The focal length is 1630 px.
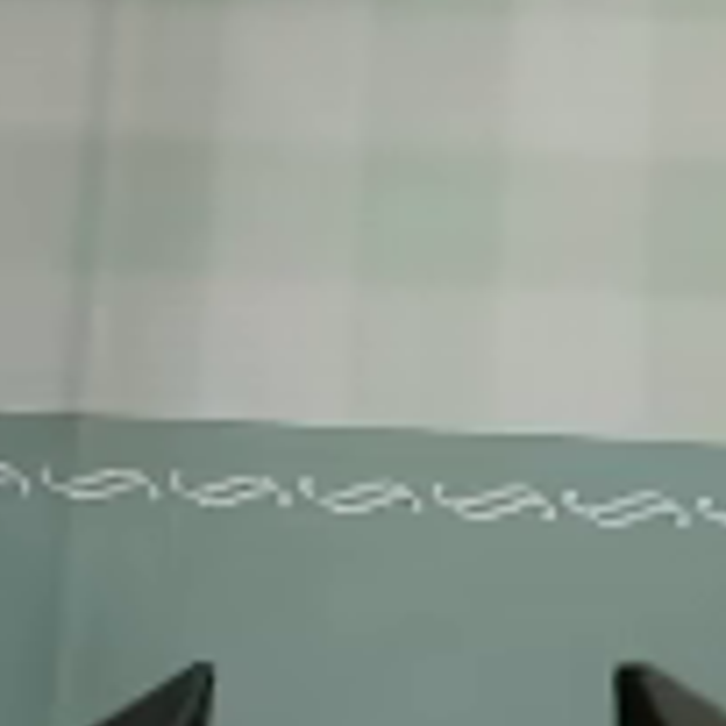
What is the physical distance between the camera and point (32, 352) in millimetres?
454

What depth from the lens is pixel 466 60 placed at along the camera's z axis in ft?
1.518

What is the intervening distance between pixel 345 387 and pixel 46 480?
8.5 cm

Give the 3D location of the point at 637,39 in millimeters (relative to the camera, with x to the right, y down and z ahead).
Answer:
(77, -92, 461)

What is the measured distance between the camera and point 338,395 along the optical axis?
0.447 metres

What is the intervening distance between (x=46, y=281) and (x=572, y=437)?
0.153 meters

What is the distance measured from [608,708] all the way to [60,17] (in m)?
0.247

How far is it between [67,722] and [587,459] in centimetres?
15.5

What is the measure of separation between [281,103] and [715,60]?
12.3 centimetres

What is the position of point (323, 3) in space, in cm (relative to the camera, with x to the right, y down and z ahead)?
(-1.1, -10.3, 46.9)

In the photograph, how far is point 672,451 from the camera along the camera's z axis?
1.437ft

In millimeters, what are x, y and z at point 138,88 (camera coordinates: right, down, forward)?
(-64, -78, 467)

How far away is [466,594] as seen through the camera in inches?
17.05

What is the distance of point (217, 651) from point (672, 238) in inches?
6.61

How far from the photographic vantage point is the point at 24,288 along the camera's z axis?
0.458m

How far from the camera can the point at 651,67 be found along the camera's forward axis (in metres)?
0.460

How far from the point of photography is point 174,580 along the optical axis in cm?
43.9

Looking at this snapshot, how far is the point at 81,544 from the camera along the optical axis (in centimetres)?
44.3
